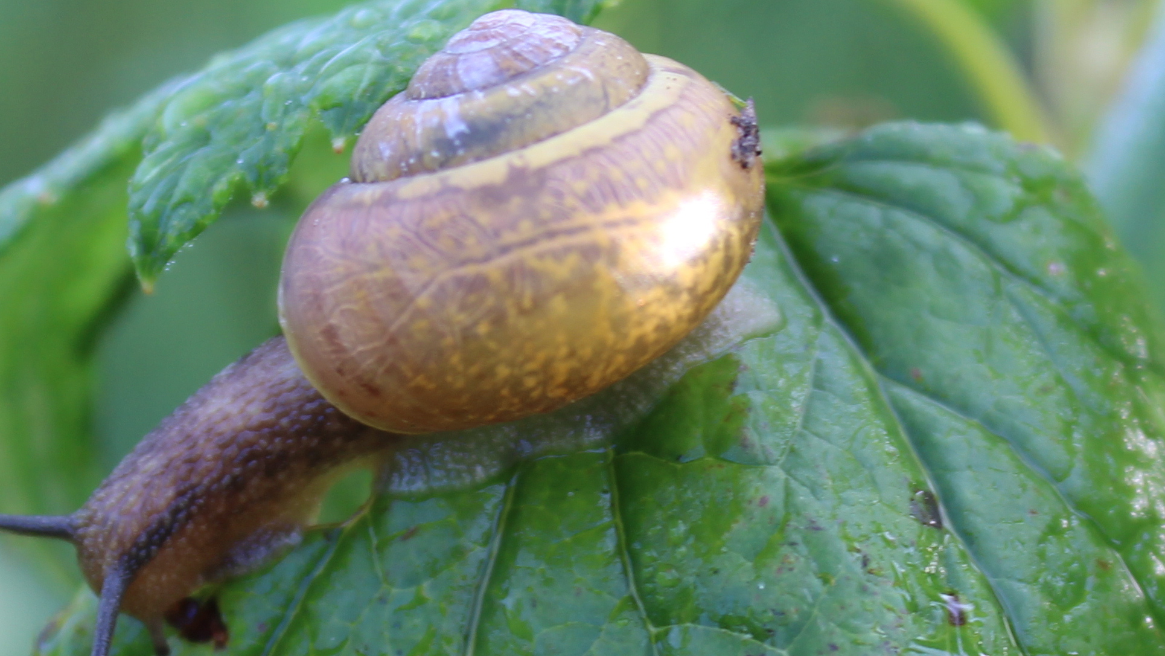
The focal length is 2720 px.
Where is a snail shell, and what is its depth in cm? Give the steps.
Location: (521, 226)
Edges: (296, 358), (734, 101)
Size in the image = √((734 − 296)² + (358 − 101)²) = 508 px
Physical size ≈ 1.7 cm
Distance from the camera = focal length × physical size ÷ size in the image = 2720 × 1.7 ÷ 508 = 9.1 cm
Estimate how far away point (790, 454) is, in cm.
8.3
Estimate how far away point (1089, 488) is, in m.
0.083
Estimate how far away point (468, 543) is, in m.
0.084
